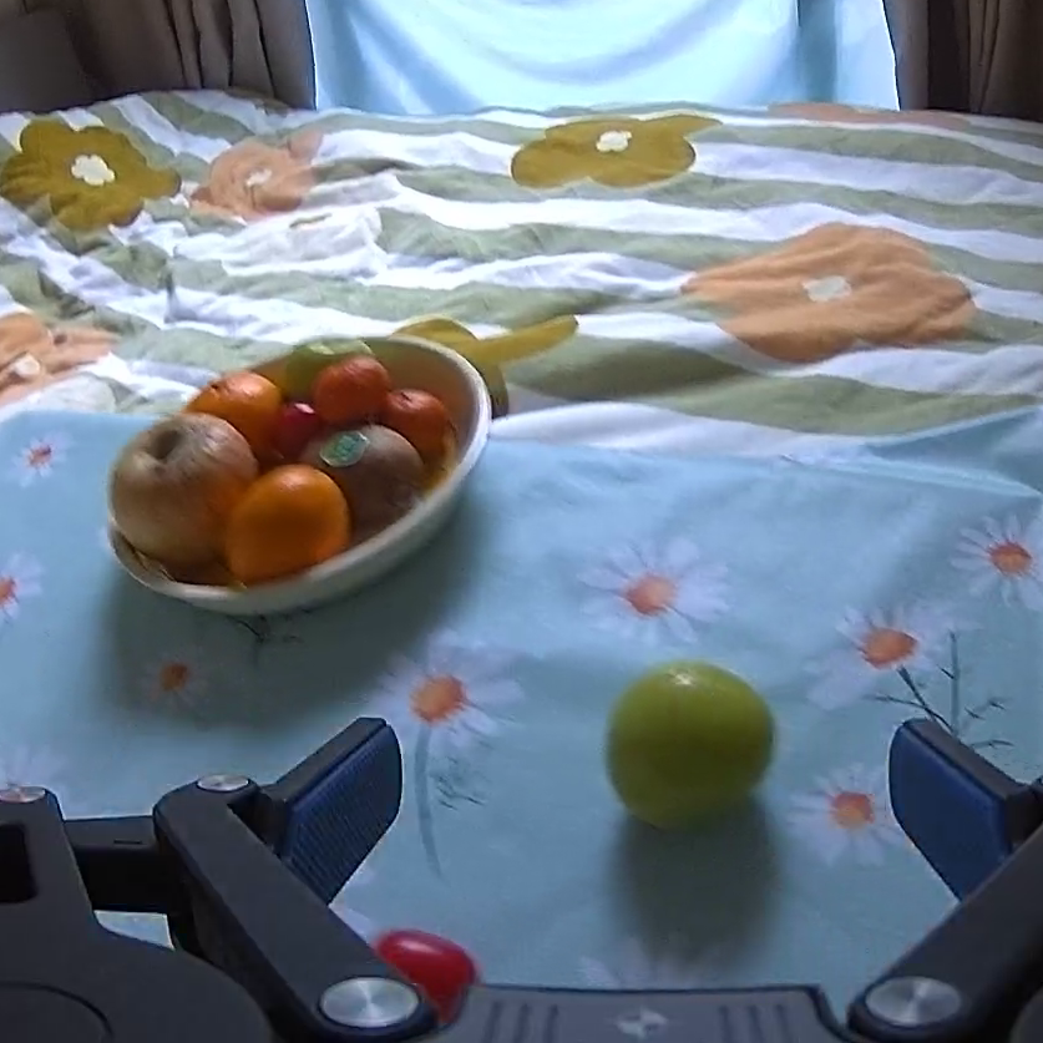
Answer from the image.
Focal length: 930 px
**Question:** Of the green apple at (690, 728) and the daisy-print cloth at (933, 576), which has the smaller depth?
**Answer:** green apple

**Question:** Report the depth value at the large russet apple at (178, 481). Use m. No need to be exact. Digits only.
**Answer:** 0.37

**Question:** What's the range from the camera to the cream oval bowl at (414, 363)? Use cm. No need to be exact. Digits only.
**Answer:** 49

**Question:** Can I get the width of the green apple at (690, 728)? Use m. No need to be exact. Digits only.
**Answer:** 0.05

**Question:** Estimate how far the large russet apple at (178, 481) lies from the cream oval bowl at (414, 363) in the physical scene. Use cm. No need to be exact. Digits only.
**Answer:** 16

